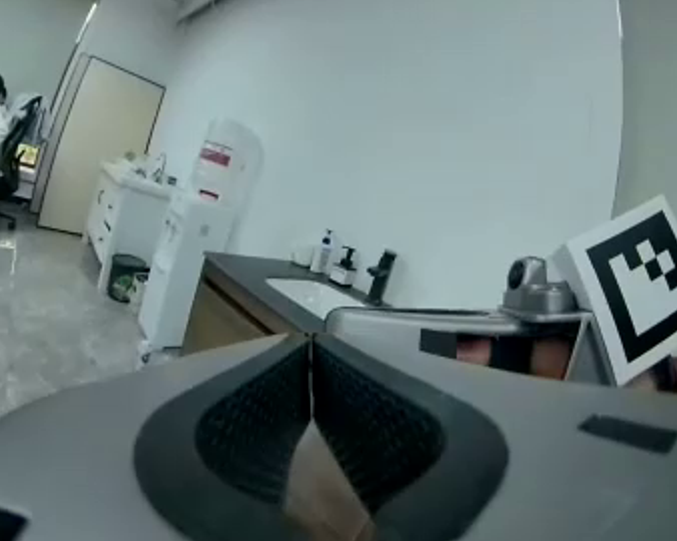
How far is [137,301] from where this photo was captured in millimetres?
1741

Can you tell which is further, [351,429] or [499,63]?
[499,63]

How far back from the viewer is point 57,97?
208.1 cm

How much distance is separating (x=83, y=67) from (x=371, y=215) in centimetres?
333.2

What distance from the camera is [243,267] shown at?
0.950 meters

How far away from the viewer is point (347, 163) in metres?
1.215

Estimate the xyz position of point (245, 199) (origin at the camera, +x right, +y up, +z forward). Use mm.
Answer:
(-518, 382, 1599)

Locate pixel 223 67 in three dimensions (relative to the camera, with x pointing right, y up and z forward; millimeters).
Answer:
(-917, 1584, 1927)

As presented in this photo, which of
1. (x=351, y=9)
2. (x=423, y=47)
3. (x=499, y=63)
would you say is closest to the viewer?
(x=499, y=63)

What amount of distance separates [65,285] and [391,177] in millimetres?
2161

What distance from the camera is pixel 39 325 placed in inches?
47.07

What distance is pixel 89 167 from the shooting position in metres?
2.347

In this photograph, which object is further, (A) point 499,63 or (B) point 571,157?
(A) point 499,63

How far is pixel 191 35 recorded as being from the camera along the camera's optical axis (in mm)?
2508

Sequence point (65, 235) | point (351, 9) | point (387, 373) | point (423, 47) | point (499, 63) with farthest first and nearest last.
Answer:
point (65, 235) → point (351, 9) → point (423, 47) → point (499, 63) → point (387, 373)

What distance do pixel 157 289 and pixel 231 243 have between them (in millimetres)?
488

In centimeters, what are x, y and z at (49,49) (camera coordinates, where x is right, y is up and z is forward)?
(-309.6, 212.9, 178.2)

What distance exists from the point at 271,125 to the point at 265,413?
66.59 inches

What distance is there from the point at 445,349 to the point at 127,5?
4.286 m

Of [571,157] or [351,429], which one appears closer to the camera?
[351,429]

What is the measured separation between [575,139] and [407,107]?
2.007 feet

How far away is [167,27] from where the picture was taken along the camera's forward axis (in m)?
2.523

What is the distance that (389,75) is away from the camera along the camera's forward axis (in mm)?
1098
